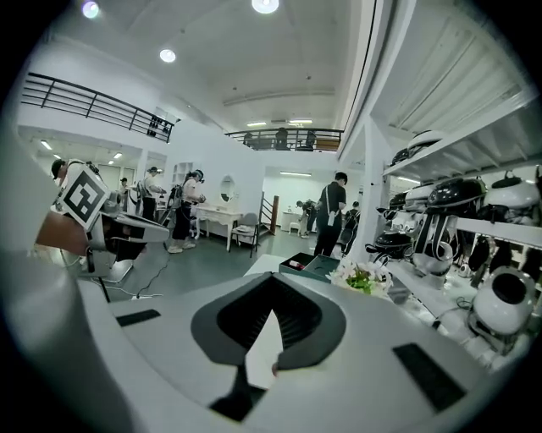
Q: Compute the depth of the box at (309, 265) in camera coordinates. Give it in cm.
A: 59.4 centimeters
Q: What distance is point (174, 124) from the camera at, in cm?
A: 368.9 centimeters
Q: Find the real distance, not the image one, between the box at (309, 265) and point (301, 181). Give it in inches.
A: 192.1 inches
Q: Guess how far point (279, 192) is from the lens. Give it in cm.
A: 541.9 centimeters
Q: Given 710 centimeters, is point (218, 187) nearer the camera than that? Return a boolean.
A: true
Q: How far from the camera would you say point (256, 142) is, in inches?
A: 182.3 inches
